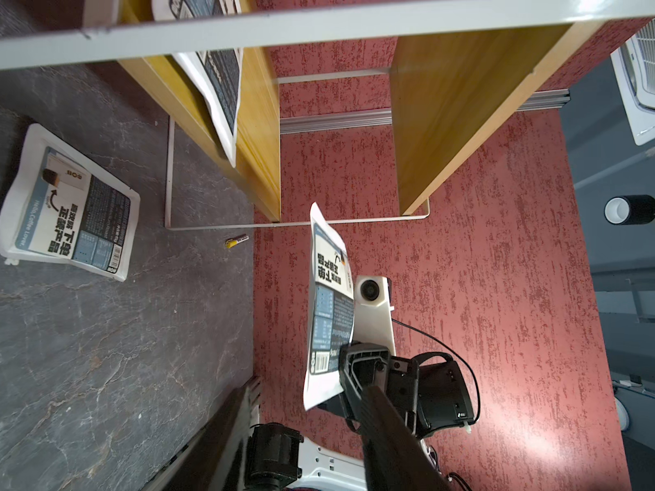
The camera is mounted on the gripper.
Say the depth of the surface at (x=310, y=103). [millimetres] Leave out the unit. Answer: 830
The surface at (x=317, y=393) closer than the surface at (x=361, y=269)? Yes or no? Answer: yes
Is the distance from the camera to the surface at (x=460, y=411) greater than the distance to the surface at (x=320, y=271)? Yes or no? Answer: yes
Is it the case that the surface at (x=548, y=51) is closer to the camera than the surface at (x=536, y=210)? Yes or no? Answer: yes
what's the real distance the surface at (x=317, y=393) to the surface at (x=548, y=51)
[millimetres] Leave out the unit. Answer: 198
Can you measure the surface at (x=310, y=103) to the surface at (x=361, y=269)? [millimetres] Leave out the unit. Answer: 493
